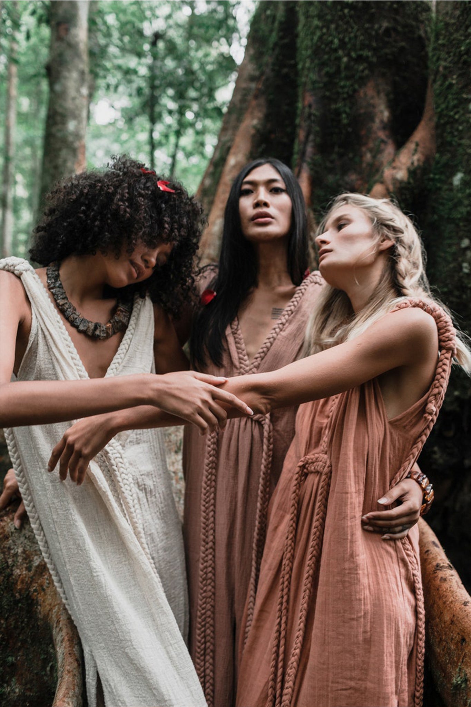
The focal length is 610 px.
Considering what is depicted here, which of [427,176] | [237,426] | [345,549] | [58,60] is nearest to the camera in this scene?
[345,549]

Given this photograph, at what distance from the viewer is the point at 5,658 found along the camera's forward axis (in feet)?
9.11

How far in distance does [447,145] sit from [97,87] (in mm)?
8008

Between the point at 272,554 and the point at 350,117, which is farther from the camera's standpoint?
the point at 350,117

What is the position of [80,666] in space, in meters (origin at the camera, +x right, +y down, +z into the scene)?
(-0.62, 1.25, 2.44)

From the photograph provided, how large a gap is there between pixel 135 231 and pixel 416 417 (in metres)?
1.40

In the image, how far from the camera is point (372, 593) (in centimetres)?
209

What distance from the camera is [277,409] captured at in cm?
288

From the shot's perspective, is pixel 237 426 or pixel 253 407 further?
pixel 237 426

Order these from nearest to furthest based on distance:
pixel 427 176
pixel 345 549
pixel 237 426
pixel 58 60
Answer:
pixel 345 549 < pixel 237 426 < pixel 427 176 < pixel 58 60

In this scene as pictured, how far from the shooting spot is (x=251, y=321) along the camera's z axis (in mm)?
3121

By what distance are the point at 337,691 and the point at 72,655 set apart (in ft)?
3.54

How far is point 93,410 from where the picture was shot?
6.99 feet

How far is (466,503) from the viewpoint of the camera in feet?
11.5

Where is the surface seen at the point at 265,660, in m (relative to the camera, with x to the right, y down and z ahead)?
(0.11, 1.16, 2.31)

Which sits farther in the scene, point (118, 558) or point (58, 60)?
point (58, 60)

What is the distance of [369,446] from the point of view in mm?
2209

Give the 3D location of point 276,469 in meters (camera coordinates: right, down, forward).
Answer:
(0.19, 0.54, 2.85)

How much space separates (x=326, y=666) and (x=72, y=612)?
3.42 ft

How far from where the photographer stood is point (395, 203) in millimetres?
3461

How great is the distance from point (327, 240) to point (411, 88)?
2.42 metres

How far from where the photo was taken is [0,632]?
2814mm

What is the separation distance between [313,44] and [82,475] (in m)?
3.56
